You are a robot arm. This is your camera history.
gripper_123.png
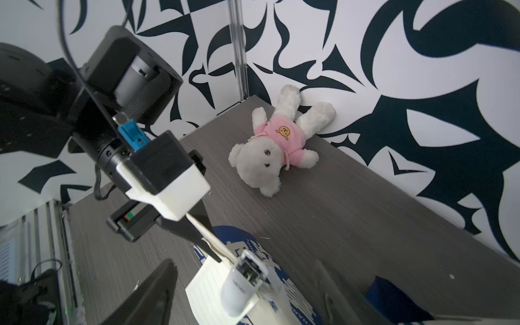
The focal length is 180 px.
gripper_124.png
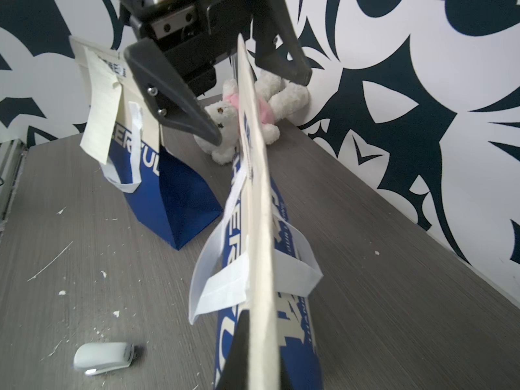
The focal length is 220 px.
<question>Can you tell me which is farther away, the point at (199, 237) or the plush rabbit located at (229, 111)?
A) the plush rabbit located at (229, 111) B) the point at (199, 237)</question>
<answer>A</answer>
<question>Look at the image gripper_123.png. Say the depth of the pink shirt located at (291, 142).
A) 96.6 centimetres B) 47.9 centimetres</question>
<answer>B</answer>
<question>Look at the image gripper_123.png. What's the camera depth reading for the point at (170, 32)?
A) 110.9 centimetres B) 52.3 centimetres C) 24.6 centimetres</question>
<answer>B</answer>
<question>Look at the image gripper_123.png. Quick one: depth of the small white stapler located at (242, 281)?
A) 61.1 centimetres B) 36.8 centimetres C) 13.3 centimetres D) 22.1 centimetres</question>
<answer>C</answer>
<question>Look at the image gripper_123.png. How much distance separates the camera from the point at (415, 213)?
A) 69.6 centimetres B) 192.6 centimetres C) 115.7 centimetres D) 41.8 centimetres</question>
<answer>D</answer>
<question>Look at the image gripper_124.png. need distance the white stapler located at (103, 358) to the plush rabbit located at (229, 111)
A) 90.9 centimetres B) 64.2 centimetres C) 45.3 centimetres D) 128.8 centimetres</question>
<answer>C</answer>
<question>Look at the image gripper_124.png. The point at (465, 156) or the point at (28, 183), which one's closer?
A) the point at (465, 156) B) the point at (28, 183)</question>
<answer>A</answer>
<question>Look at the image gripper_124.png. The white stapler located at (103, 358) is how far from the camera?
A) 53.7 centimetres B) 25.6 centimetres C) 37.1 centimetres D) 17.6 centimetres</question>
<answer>B</answer>
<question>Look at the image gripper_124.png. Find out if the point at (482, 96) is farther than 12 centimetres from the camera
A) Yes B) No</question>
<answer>A</answer>
